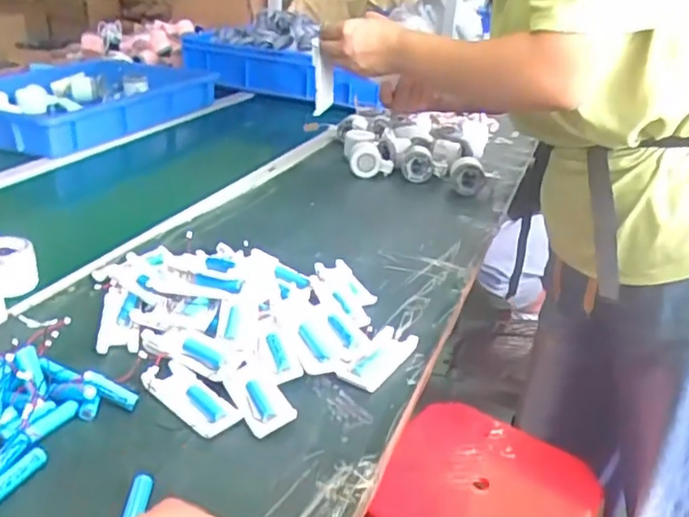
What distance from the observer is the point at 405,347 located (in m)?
0.672

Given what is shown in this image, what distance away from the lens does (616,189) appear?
2.453 feet

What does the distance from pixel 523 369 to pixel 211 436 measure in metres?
0.990

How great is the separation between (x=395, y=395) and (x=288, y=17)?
4.677 feet

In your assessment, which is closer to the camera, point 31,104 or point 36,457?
point 36,457

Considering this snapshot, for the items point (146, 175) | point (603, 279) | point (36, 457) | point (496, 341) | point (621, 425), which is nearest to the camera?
point (36, 457)

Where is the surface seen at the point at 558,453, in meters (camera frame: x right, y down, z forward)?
(0.318, 0.290, 0.953)

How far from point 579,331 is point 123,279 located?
1.986ft

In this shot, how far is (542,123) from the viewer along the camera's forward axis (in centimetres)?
76.7

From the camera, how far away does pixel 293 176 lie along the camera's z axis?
44.20 inches

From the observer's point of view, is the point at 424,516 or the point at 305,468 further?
the point at 424,516

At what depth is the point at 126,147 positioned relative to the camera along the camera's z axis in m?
1.247

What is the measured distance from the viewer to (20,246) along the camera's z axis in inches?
28.70

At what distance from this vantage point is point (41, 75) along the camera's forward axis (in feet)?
4.976

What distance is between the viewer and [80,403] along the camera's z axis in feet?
1.799

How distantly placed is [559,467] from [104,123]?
1.000 m

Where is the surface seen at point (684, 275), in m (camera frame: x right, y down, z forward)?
(0.396, 0.020, 0.746)

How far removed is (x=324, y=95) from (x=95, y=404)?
530 millimetres

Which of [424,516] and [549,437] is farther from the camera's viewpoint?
[549,437]

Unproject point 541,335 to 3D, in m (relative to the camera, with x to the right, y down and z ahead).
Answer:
(0.318, 0.125, 1.037)

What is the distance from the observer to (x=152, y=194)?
4.544 feet

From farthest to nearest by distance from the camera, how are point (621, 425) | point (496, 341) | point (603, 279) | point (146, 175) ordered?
point (496, 341), point (146, 175), point (621, 425), point (603, 279)

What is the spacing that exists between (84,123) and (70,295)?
58.5cm
